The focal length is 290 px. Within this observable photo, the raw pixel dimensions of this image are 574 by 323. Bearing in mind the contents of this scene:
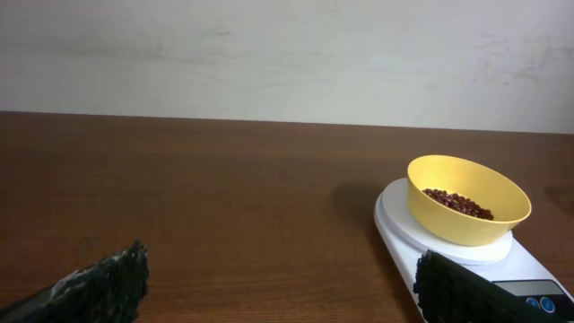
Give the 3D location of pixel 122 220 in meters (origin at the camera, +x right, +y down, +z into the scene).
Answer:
(-0.194, 0.068, 0.340)

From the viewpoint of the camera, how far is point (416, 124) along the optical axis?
26.20 inches

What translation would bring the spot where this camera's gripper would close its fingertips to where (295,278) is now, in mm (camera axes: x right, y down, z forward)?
(9, 83, 196)

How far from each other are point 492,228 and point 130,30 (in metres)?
0.611

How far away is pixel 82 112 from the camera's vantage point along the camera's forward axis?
0.583 meters

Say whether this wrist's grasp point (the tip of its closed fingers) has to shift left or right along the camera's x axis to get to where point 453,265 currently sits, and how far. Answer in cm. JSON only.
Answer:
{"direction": "right", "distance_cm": 4.8}

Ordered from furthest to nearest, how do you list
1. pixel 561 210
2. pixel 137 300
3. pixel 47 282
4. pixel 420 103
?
pixel 420 103, pixel 561 210, pixel 47 282, pixel 137 300

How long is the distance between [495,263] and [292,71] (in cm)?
45.1

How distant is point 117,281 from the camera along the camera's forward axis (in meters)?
0.078

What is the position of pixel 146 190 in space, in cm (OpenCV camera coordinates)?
(-19.0, 3.9, 39.2)

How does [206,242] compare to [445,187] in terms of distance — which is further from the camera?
[445,187]

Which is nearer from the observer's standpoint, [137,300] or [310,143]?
[137,300]

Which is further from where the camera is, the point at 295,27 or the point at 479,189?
the point at 295,27

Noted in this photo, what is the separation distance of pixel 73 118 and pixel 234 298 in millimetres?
514

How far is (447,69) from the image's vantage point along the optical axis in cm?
60.8

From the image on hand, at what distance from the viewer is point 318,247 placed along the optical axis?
1.087ft

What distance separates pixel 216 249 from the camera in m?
0.315

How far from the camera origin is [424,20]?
0.555 meters

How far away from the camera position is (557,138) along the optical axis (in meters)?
0.687

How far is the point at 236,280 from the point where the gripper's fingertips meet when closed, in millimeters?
211

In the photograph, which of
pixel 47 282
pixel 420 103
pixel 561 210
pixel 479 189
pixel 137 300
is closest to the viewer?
pixel 137 300

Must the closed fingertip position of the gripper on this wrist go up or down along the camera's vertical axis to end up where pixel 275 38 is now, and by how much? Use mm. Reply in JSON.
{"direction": "up", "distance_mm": 267}

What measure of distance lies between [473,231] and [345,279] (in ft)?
0.429

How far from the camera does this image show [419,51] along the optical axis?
1.917ft

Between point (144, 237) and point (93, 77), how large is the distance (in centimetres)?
39.7

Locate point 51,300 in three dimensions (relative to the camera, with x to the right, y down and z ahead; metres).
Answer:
(-0.049, 0.029, 0.060)

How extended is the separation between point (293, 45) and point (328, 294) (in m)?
0.448
